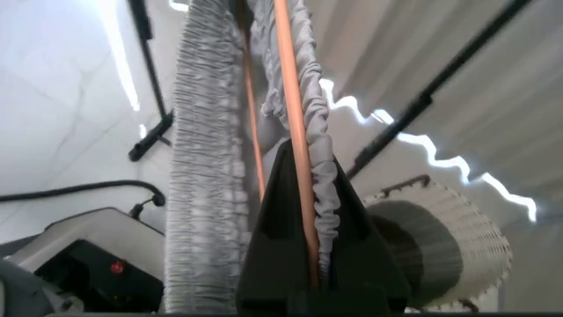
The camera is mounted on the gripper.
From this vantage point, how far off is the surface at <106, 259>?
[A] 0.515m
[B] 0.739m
B
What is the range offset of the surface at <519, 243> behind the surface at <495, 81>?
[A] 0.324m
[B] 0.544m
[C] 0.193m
C
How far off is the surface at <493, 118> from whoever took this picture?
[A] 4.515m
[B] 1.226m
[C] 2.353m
B
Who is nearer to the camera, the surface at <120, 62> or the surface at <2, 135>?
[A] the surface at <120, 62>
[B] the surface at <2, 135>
B
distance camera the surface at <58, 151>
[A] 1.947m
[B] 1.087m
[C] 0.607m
B
